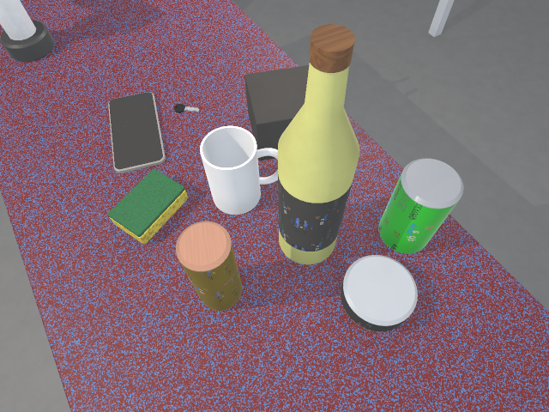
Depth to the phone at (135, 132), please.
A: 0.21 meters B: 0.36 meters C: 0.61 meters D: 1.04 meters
C

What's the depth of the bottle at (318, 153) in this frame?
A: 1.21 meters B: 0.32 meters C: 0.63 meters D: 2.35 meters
B

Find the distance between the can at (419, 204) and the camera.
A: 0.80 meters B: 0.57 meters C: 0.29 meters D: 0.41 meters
D

